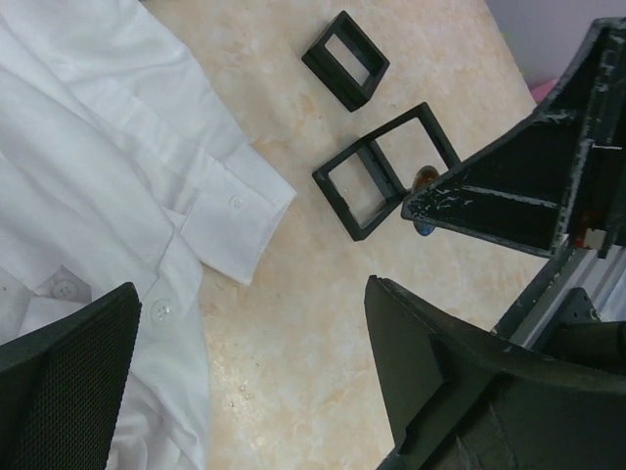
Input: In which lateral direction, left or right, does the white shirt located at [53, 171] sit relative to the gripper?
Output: left
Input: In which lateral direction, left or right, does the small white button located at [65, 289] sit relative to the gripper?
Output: left
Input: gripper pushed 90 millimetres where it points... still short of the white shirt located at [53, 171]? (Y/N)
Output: N
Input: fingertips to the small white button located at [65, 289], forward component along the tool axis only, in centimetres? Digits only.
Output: 3.5
